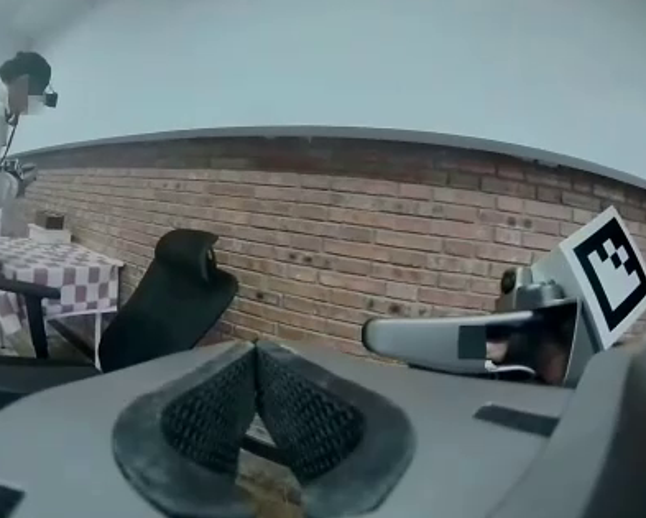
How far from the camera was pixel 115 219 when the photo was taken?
1.063 metres

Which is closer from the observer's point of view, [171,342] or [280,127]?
[171,342]

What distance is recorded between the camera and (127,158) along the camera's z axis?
1026mm

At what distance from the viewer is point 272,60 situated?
2.478 ft

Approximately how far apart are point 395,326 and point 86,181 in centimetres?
188.5

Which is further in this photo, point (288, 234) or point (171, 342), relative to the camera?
point (288, 234)

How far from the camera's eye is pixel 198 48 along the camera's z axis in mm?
778

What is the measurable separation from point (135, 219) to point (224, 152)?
62.8 centimetres

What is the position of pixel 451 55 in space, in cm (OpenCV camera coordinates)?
(49.4, -66.5, 68.7)

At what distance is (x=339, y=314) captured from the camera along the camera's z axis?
3.126 feet

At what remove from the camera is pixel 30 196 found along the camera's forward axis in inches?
47.94

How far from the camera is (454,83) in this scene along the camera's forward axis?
0.700 metres

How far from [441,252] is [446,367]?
0.819 metres

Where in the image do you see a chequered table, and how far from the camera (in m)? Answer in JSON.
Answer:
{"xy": [59, 272], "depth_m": 0.685}

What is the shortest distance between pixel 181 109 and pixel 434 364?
1167mm

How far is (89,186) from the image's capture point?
3.551 feet

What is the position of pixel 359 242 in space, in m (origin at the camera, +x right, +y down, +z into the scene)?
(0.131, -0.058, 0.923)

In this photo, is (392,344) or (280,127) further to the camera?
(280,127)
